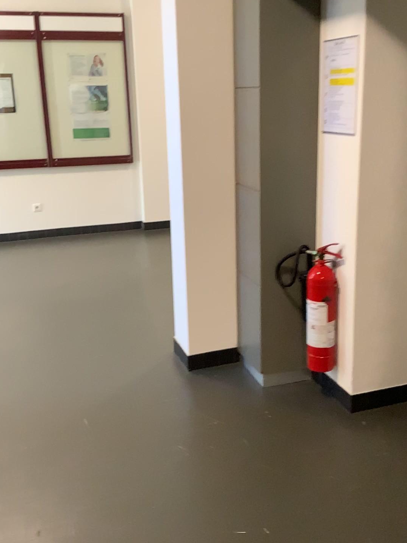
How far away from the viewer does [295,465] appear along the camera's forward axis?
8.73ft

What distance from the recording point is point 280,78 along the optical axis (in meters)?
2.87

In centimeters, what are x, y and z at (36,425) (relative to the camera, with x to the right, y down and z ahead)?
(-82, 75, 303)

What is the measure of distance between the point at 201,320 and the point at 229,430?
755 millimetres

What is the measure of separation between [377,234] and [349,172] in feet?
1.09

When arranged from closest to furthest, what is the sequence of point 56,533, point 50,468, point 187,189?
1. point 56,533
2. point 50,468
3. point 187,189

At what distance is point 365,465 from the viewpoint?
8.65ft

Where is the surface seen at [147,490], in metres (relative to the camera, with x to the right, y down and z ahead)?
(-0.23, 0.89, 2.52)

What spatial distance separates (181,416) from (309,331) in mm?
773

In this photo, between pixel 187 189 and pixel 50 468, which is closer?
pixel 50 468

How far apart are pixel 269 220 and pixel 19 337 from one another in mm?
1991

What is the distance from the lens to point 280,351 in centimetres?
328

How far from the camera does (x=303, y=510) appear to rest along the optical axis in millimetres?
2371

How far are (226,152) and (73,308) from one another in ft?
6.42

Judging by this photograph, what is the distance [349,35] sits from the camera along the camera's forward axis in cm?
266

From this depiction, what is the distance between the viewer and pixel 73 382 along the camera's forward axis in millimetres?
3442

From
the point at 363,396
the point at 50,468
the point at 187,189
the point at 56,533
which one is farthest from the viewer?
the point at 187,189

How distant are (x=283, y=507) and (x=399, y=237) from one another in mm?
1354

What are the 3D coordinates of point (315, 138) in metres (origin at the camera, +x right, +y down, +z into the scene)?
(0.55, -0.66, 2.96)

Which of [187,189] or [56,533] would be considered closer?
[56,533]

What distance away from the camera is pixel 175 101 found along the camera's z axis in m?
3.19

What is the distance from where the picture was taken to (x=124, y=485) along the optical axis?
8.40ft
